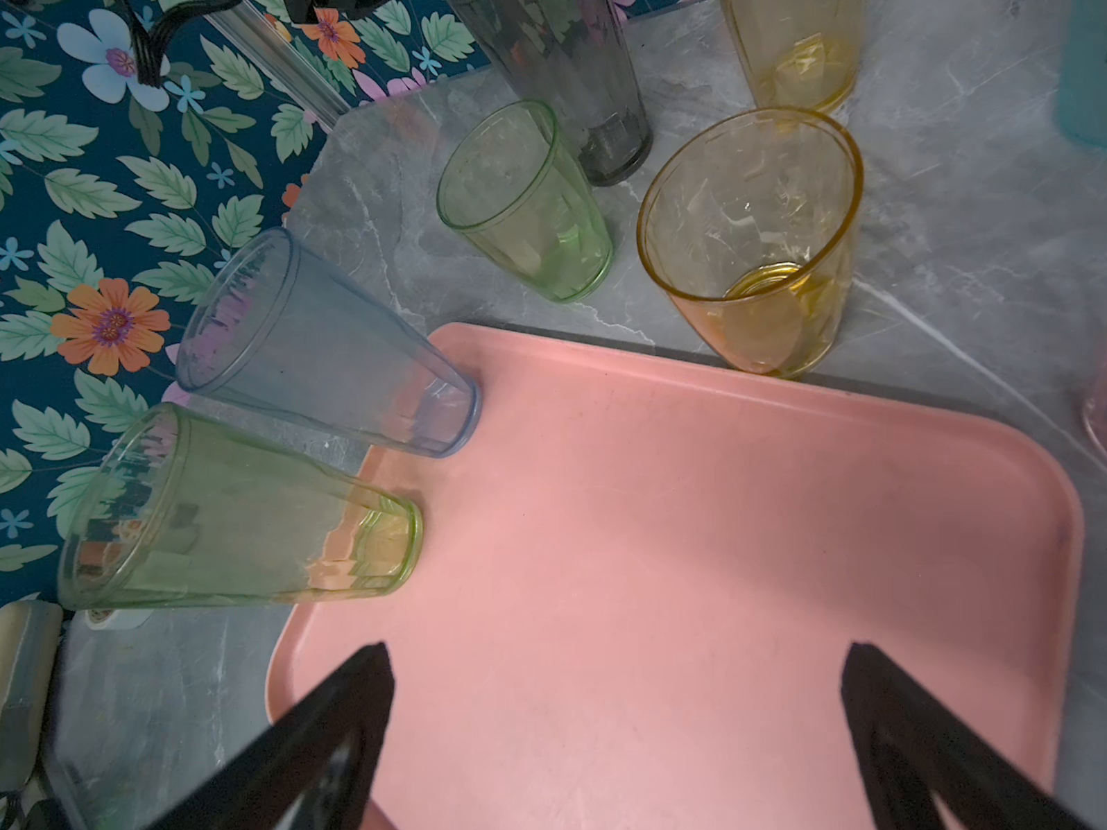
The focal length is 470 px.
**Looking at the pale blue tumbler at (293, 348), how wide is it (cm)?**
7.2 centimetres

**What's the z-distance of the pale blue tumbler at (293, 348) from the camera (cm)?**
20.8 centimetres

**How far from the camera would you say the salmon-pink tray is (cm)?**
23.0 centimetres

